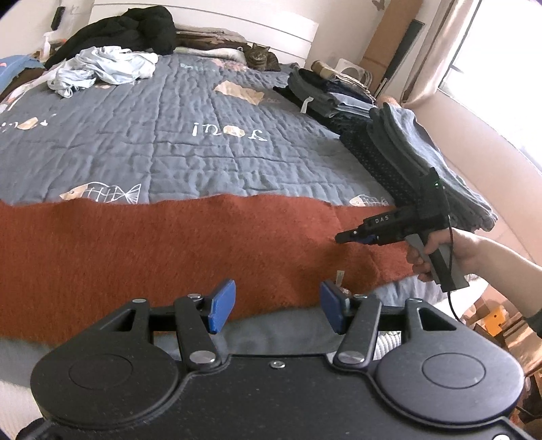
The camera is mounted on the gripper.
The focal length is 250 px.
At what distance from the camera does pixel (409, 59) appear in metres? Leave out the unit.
1.492
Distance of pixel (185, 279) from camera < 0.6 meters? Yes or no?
yes
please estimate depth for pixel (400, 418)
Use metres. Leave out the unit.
0.038
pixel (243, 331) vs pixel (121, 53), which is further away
pixel (121, 53)
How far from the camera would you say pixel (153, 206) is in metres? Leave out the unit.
0.327
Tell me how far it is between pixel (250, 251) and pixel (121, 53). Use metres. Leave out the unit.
0.886
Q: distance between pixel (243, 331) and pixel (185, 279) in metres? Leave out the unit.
0.087
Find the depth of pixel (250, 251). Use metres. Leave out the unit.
0.331
